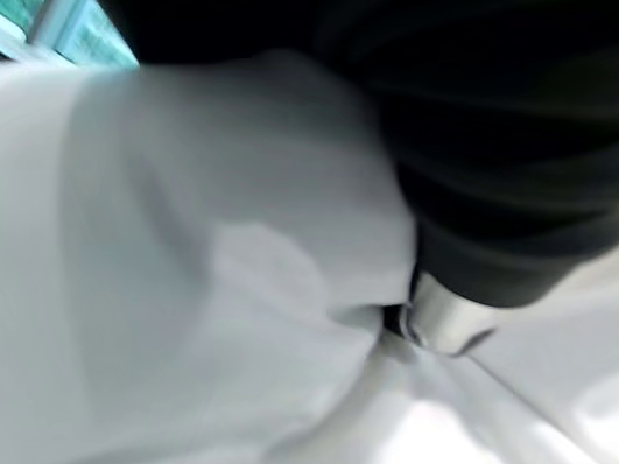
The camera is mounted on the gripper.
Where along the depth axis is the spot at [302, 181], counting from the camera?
The camera is 8.6 centimetres from the spot at [302, 181].
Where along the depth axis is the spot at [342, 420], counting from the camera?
The camera is 11.9 centimetres from the spot at [342, 420].
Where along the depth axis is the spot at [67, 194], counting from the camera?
The camera is 8.1 centimetres from the spot at [67, 194].
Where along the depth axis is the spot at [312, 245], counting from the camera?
The camera is 8.9 centimetres from the spot at [312, 245].
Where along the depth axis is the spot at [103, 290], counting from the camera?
The camera is 8.4 centimetres from the spot at [103, 290].
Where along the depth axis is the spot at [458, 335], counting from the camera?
The camera is 12.0 centimetres from the spot at [458, 335].
